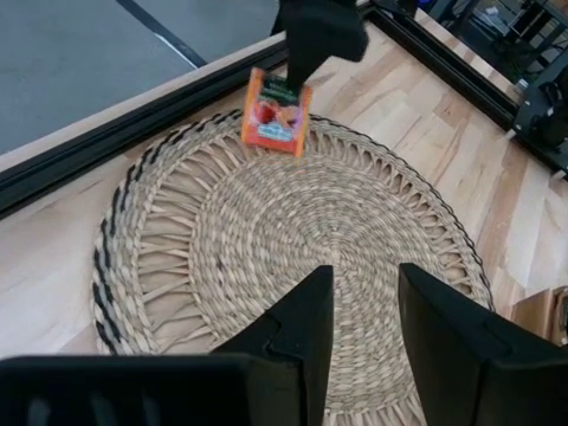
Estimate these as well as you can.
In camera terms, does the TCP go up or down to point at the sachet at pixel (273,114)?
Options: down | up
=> up
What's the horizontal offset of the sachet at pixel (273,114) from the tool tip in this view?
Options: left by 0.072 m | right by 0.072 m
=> left by 0.072 m
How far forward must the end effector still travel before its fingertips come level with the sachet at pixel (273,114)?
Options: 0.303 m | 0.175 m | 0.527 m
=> 0.303 m
